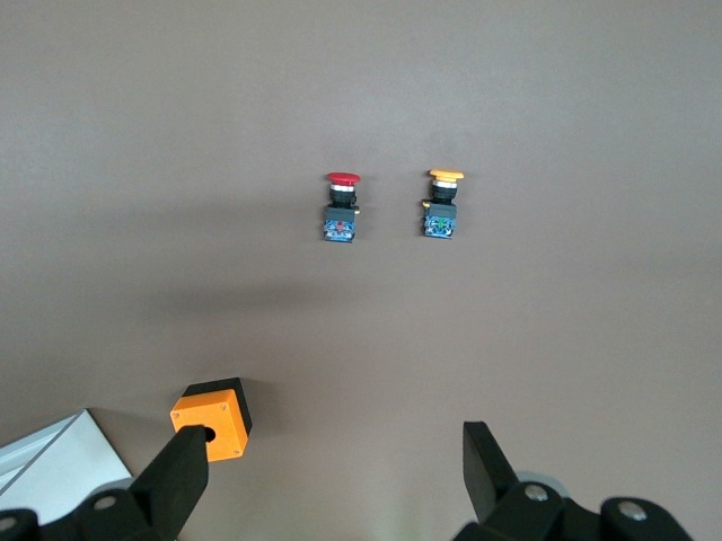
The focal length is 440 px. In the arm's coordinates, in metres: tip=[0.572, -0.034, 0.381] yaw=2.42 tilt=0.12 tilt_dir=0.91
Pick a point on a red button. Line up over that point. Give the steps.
Red button: pixel (341, 205)
Where the gripper would land: (348, 246)
Offset right in the picture ≈ -0.007 m
Offset up in the picture ≈ 0.053 m
Picture right, in the arm's axes = (cos(yaw), sin(yaw)) = (cos(2.42), sin(2.42)) = (-0.751, 0.661)
Picture up, in the arm's axes = (-sin(yaw), cos(yaw)) = (-0.661, -0.751)
Move = offset right × picture right + offset up × picture up = -0.007 × (-0.751, 0.661) + 0.053 × (-0.661, -0.751) = (-0.030, -0.044) m
New position = tip + move = (0.572, -0.034) + (-0.030, -0.044) = (0.542, -0.078) m
Distance to move = √((-0.030)² + (-0.044)²) = 0.053 m
Already lined up (within 0.02 m)? 0.053 ≥ 0.02, so no
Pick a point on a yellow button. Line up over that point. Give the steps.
Yellow button: pixel (443, 203)
Where the gripper would land: (348, 246)
Offset right in the picture ≈ 0.111 m
Offset up in the picture ≈ 0.054 m
Picture right, in the arm's axes = (cos(yaw), sin(yaw)) = (cos(2.42), sin(2.42)) = (-0.751, 0.661)
Picture up, in the arm's axes = (-sin(yaw), cos(yaw)) = (-0.661, -0.751)
Move = offset right × picture right + offset up × picture up = 0.111 × (-0.751, 0.661) + 0.054 × (-0.661, -0.751) = (-0.119, 0.033) m
New position = tip + move = (0.572, -0.034) + (-0.119, 0.033) = (0.453, -0.001) m
Distance to move = √((-0.119)² + 0.033²) = 0.123 m
Already lined up (within 0.02 m)? 0.123 ≥ 0.02, so no
